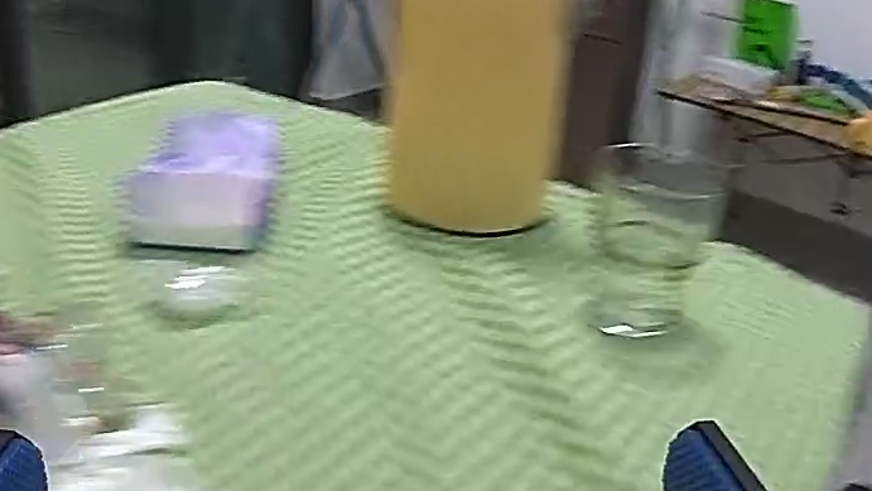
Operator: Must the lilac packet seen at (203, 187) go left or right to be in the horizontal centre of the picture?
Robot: right
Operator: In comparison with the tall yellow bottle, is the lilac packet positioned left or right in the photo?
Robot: left
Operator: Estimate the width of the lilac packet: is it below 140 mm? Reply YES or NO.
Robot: YES
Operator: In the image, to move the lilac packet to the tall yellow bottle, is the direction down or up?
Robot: up
